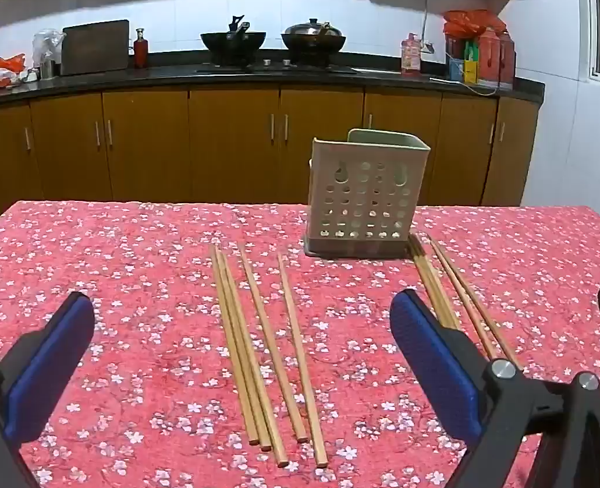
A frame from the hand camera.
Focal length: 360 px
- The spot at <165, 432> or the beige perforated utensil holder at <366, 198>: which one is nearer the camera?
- The spot at <165, 432>
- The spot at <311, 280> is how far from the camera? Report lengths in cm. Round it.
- 39 centimetres
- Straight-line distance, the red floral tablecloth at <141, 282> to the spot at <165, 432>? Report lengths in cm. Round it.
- 19 centimetres
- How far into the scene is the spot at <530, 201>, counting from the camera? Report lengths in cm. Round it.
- 185 centimetres
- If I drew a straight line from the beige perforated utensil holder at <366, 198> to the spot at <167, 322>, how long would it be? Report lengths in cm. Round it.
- 25 centimetres
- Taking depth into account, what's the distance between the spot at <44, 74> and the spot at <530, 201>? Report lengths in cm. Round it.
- 294 centimetres
